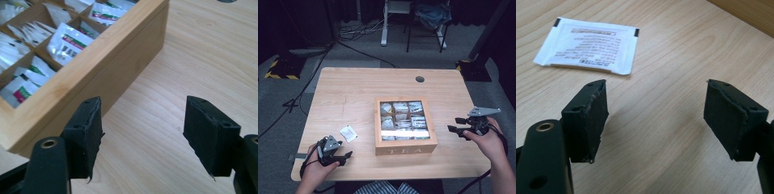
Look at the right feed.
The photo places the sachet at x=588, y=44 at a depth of 13.4 cm.
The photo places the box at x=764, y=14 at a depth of 13.6 cm.
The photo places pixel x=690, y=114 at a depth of 11.2 cm.
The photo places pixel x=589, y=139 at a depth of 6.9 cm.
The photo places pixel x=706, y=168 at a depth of 9.7 cm.
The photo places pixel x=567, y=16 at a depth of 15.0 cm.
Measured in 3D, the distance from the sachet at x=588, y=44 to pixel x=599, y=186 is 9.8 cm.
